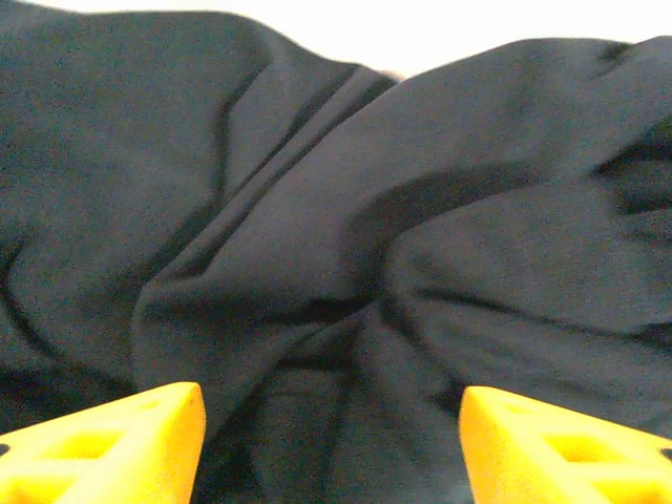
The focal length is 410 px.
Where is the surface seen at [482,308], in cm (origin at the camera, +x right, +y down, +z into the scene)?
(5.0, 1.7, 13.3)

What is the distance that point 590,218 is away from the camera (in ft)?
0.44

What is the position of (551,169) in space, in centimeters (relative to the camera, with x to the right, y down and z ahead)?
(8.8, -3.4, 16.1)

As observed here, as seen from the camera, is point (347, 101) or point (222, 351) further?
point (347, 101)

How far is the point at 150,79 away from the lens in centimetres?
18.6

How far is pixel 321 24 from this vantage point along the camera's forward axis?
0.22m

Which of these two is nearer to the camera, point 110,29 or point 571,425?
point 571,425

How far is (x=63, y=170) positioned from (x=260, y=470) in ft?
0.44

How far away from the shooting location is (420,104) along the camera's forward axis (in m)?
0.17

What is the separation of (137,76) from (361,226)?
0.410 ft

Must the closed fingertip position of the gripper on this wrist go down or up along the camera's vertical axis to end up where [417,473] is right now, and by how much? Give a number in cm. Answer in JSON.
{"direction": "down", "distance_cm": 3.2}

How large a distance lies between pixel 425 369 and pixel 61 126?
0.17 m

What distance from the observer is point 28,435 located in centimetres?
6.8

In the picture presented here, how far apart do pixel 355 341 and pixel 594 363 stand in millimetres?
75

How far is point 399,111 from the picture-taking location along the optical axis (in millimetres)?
174

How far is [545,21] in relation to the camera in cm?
25.7

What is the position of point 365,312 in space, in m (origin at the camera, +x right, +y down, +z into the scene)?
(0.014, 0.021, 0.153)

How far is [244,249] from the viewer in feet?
0.46

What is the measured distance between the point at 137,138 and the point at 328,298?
105 mm

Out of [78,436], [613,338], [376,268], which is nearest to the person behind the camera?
[78,436]

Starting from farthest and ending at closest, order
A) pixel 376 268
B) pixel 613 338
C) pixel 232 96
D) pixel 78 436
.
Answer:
pixel 232 96 → pixel 376 268 → pixel 613 338 → pixel 78 436

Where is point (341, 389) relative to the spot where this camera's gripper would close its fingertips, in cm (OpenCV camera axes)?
(0.3, 1.1, 4.5)

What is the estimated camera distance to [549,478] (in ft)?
0.19

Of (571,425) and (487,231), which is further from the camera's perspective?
(487,231)

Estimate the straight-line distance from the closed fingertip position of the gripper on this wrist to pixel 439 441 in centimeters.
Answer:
4.8

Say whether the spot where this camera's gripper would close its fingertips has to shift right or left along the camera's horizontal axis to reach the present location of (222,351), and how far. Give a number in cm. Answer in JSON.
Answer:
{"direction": "left", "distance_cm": 3.6}

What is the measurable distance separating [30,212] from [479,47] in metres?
0.24
